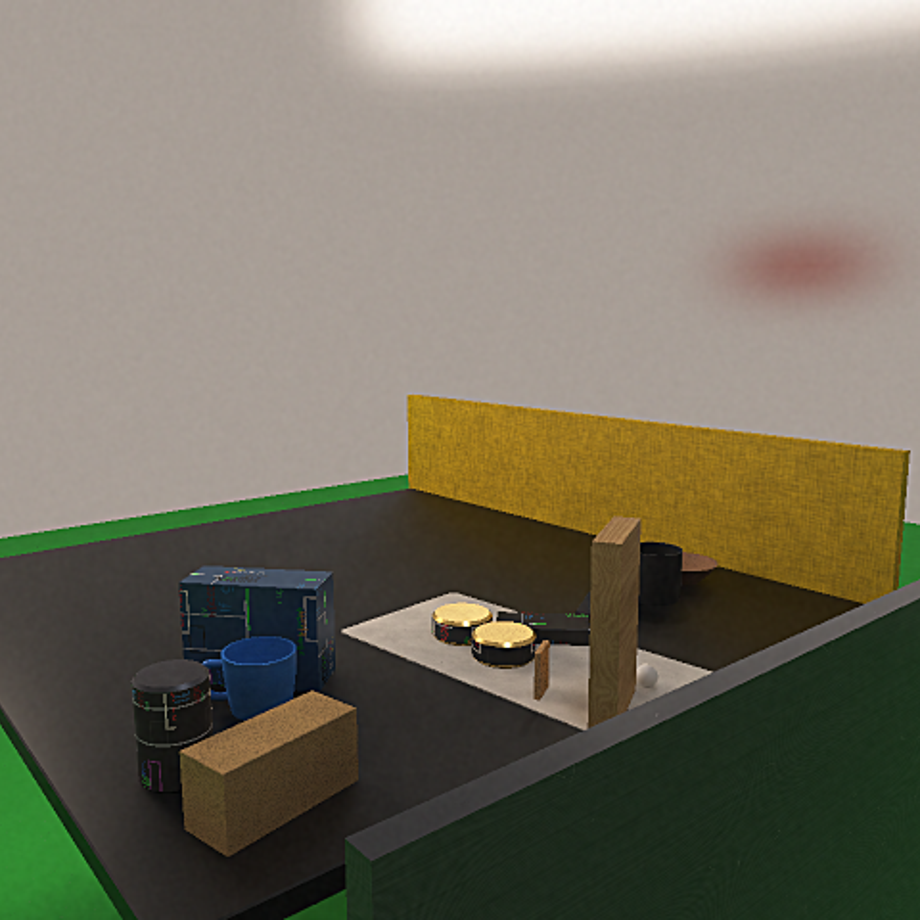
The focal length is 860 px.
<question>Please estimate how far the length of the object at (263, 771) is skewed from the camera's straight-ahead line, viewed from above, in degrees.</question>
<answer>38 degrees</answer>
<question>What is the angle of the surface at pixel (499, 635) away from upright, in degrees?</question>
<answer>88 degrees</answer>
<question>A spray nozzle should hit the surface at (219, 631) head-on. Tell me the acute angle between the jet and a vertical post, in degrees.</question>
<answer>90 degrees</answer>
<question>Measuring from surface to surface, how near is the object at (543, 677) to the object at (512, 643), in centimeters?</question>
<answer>5.7 cm</answer>
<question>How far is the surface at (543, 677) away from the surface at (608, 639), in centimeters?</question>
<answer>13.7 cm</answer>
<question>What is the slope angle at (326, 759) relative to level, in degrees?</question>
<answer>90 degrees</answer>
